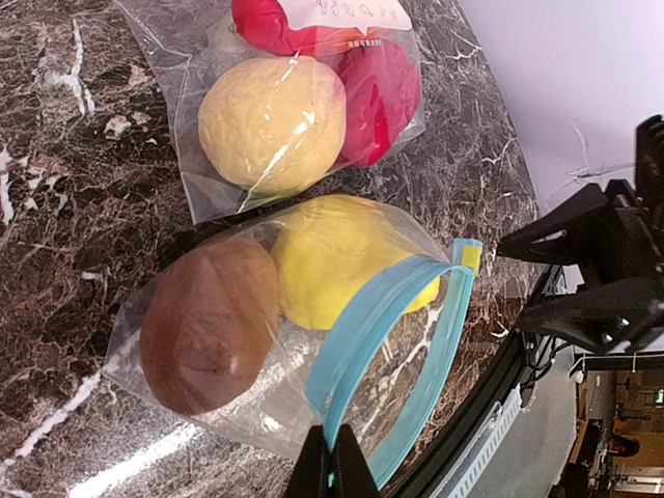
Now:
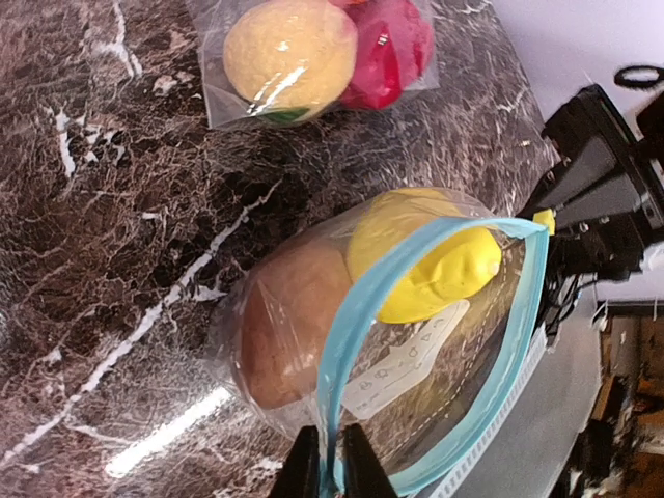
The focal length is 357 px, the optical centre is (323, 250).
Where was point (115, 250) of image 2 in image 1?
[51, 311]
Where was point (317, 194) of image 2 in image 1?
hidden
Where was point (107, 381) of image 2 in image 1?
[42, 448]
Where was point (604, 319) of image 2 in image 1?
[581, 372]
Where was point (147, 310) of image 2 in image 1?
[84, 379]
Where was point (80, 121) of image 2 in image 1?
[23, 163]
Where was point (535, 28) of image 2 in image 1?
[525, 76]
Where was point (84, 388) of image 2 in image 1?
[18, 453]
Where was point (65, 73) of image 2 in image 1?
[13, 105]
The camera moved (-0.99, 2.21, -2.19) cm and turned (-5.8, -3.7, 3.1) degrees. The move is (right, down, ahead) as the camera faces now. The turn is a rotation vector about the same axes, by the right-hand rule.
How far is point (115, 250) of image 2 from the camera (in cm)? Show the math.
Same point in image 1: (51, 311)
Lens distortion: too large to triangulate
Depth by eye ≈ 16.9 cm
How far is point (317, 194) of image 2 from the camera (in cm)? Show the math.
Same point in image 1: hidden, so can't triangulate
Depth by eye ≈ 24.5 cm
